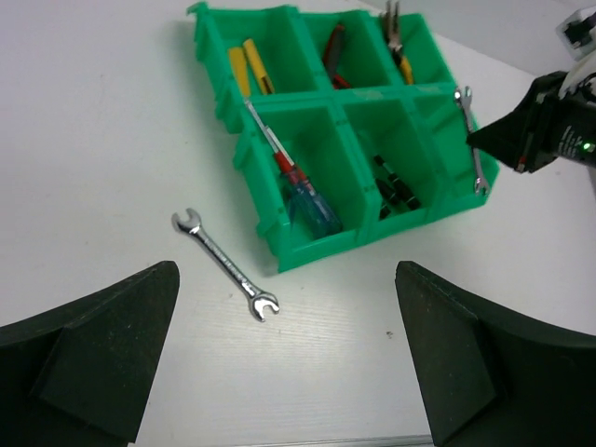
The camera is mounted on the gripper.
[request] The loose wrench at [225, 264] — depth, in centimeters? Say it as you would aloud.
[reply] Forty-one centimetres.
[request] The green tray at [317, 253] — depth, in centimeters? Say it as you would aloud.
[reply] Forty-two centimetres.
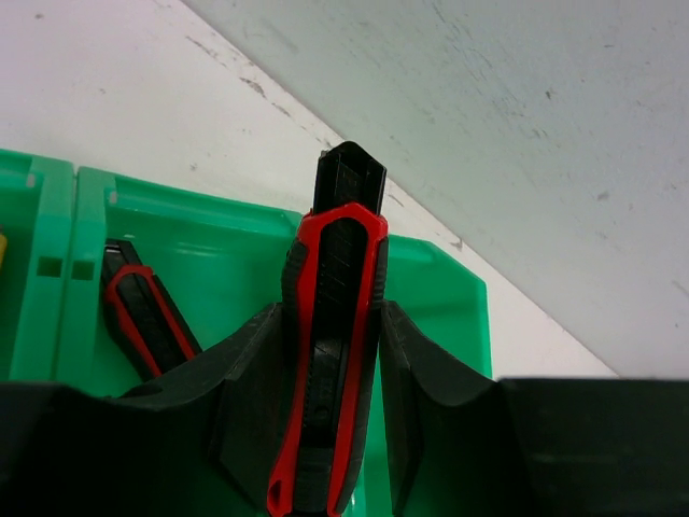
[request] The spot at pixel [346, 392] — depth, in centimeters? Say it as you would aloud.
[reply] Thirteen centimetres.
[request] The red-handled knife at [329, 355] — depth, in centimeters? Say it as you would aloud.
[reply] Thirteen centimetres.
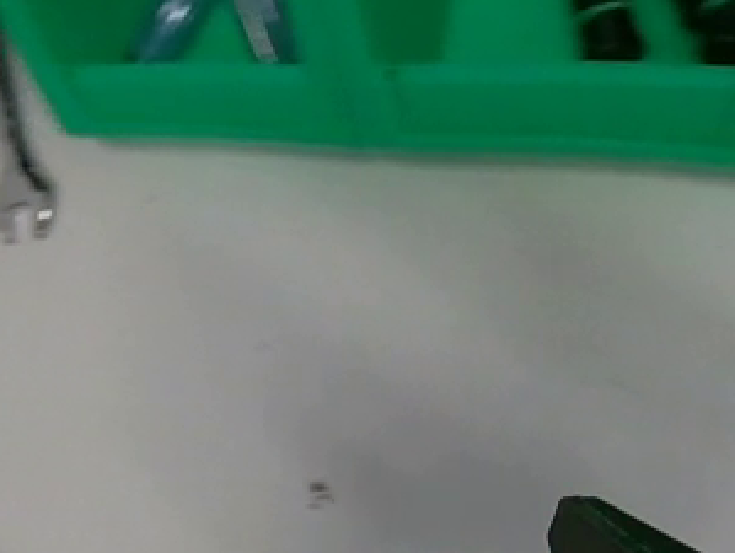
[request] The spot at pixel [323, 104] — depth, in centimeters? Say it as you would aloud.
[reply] Thirty centimetres.
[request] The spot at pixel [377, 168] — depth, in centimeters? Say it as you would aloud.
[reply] Thirty-three centimetres.
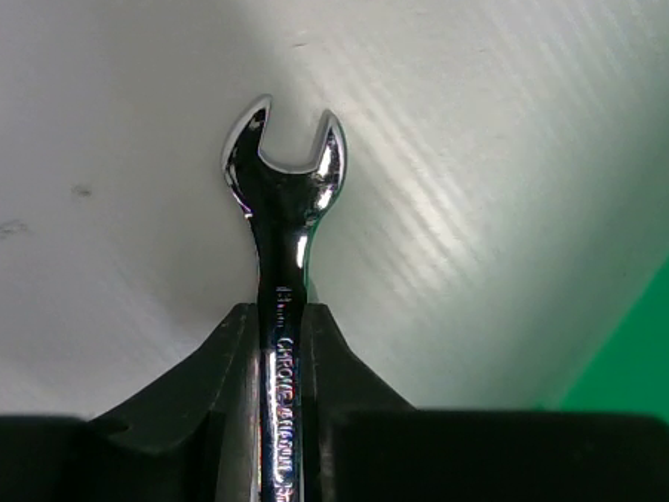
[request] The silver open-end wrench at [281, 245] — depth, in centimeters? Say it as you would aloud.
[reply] Fourteen centimetres.
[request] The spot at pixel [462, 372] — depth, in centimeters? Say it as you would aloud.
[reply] Seventeen centimetres.
